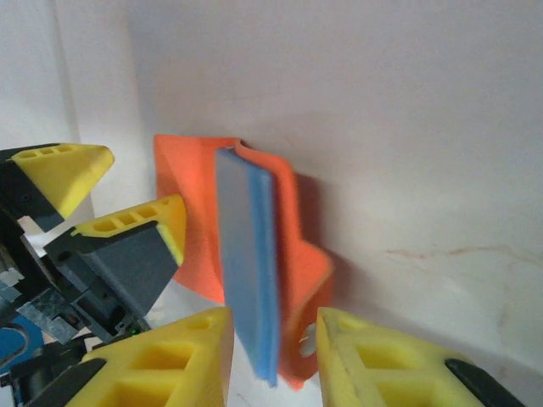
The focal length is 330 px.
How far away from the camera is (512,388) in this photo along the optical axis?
88mm

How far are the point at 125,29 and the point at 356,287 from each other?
0.287 metres

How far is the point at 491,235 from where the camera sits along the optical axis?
0.085 m

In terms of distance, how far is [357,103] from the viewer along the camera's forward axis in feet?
0.362

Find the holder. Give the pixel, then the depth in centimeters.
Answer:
[191, 213], 20.5 centimeters

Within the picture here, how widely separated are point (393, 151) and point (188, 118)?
15.1 cm

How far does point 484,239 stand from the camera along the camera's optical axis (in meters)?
0.087

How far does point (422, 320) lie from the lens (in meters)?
0.106

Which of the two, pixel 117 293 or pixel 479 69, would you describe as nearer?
pixel 479 69

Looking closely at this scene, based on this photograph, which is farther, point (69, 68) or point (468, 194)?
point (69, 68)

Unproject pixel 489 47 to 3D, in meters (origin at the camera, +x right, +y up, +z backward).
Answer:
(0.052, 0.037, -0.078)

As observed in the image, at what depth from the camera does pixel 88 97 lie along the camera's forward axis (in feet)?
1.538

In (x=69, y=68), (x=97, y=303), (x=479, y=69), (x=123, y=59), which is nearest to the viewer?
(x=479, y=69)

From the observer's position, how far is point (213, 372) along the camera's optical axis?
68 millimetres

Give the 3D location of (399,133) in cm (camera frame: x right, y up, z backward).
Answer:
(3.9, 2.1, -10.1)

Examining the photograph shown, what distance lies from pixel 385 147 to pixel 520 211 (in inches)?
1.58

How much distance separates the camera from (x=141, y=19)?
0.821ft
